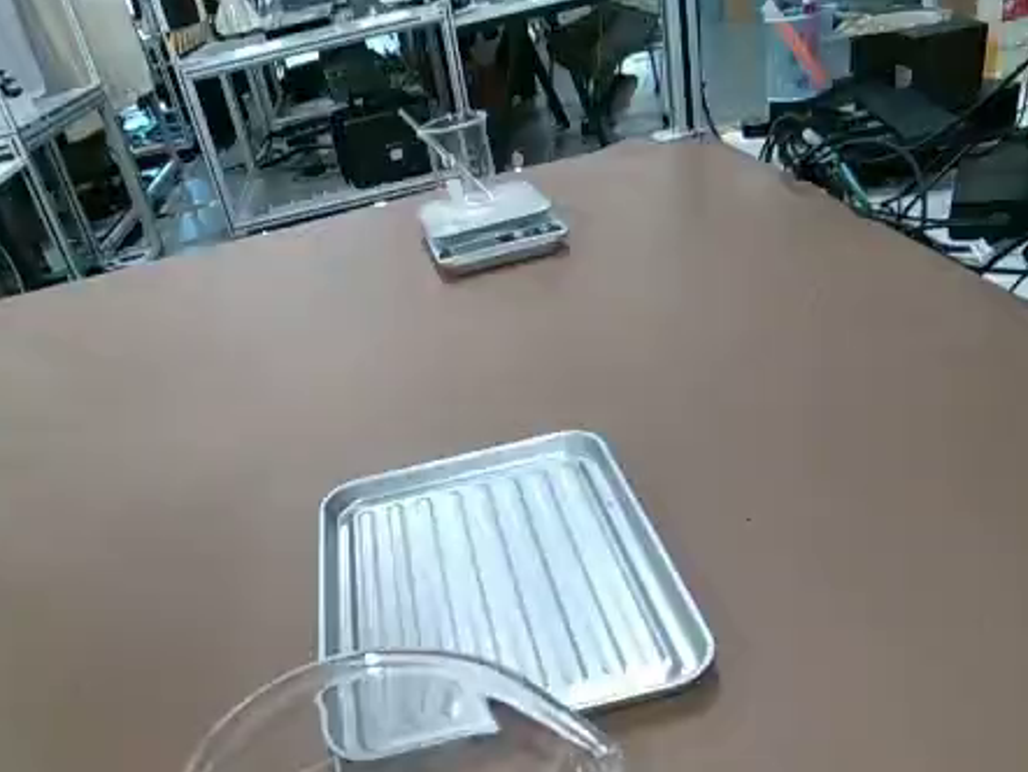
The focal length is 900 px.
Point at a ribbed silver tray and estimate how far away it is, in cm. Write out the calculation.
Pixel: (517, 556)
Endpoints: (319, 625), (663, 552)
Apparent size = sqrt((663 - 319)**2 + (625 - 552)**2) = 352 px
True size ~ 19.8 cm
Distance from the camera = focal length * true size / apparent size = 900 * 19.8 / 352 = 50.6 cm
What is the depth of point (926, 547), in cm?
48.3
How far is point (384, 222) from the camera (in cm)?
124.5
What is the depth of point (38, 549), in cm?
67.2
